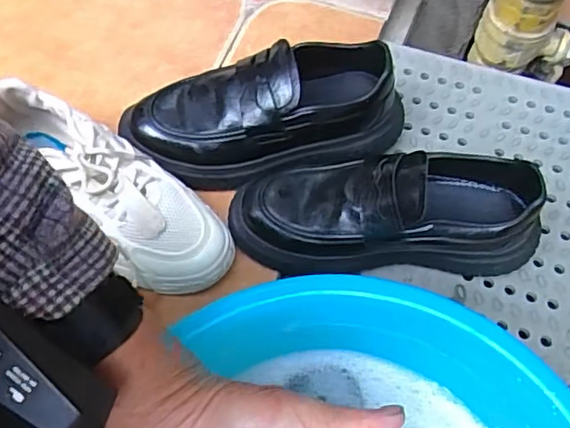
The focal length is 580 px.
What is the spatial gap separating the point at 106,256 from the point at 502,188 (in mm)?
398

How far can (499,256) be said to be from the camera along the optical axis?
20.63 inches

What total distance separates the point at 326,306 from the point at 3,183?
234 millimetres

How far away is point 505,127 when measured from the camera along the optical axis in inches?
25.30

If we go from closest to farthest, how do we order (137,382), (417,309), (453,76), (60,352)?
(60,352), (137,382), (417,309), (453,76)

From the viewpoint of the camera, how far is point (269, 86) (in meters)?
0.56

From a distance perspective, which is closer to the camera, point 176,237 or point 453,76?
point 176,237

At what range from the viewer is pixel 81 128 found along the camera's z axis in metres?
0.53

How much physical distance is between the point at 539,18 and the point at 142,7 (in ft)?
1.55

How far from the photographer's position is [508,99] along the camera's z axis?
658 mm

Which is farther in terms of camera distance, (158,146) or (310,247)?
(158,146)

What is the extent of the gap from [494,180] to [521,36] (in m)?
0.20

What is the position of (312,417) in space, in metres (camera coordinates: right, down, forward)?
(0.014, 0.105, 0.301)

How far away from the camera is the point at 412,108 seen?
26.04 inches

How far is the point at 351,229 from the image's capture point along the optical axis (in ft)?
1.68

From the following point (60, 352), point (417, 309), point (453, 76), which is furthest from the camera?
point (453, 76)

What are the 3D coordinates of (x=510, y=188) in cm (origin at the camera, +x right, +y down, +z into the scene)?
(21.4, -2.4, 55.4)

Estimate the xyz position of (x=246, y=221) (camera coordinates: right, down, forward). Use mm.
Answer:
(-36, 7, 542)

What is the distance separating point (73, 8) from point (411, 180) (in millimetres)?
514

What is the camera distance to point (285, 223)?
0.52 metres

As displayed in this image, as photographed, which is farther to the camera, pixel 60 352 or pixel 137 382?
pixel 137 382

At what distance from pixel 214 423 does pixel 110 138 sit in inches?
12.92

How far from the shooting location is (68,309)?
0.26 m
